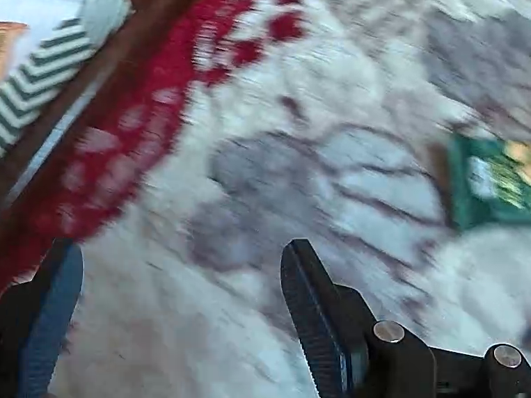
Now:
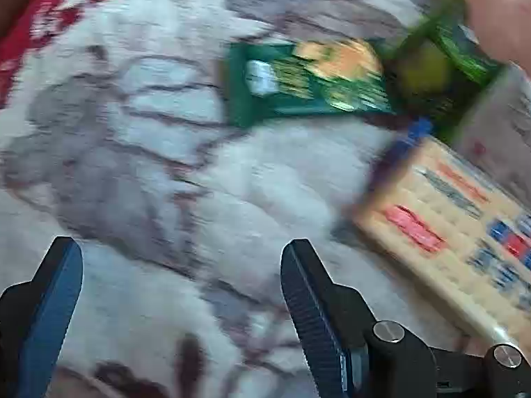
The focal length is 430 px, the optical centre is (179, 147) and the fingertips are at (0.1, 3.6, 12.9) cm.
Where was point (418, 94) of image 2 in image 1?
out of view
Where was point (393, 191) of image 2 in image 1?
out of view
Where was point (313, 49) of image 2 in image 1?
[519, 149]
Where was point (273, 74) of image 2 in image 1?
[491, 176]
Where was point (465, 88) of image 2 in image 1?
out of view
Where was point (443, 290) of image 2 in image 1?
out of view
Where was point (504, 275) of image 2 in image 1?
out of view
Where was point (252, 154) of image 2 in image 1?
[465, 257]
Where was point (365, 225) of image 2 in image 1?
out of view
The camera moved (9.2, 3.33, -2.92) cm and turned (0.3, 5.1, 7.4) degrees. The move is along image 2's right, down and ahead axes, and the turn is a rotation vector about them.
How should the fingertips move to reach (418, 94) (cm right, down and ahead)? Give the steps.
Match in image 1: out of view, so can't triangulate
Depth by eye ≈ 19.1 cm
Right of the camera ≈ 12.0 cm
Down from the camera ≈ -2.7 cm
From the fingertips = (right, down, depth) - fingertips = (12.0, -2.7, 19.1) - (0.1, 3.6, 12.9) = (11.9, -6.3, 6.2) cm
Between the fingers? no
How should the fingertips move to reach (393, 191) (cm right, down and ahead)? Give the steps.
Match in image 1: out of view, so can't triangulate
Depth by eye ≈ 16.8 cm
Right of the camera ≈ 9.2 cm
Down from the camera ≈ 1.9 cm
From the fingertips = (right, down, depth) - fingertips = (9.2, 1.9, 16.8) - (0.1, 3.6, 12.9) = (9.1, -1.7, 3.9) cm
Between the fingers? no
